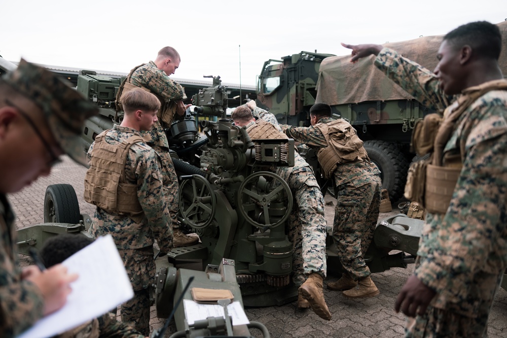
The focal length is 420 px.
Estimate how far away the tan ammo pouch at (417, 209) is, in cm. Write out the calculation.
Endpoints: (408, 208), (425, 213)
True size ≈ 25.9 cm
Apparent size = √((425 - 408)² + (213 - 208)²) = 18 px
Distance from the camera = focal length · true size / apparent size = 420 · 25.9 / 18 = 604.3 cm
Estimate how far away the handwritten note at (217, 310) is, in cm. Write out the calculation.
Endpoints: (184, 312), (245, 313)
True size ≈ 32.4 cm
Apparent size = √((245 - 184)² + (313 - 312)²) = 61 px
Distance from the camera = focal length · true size / apparent size = 420 · 32.4 / 61 = 223.1 cm
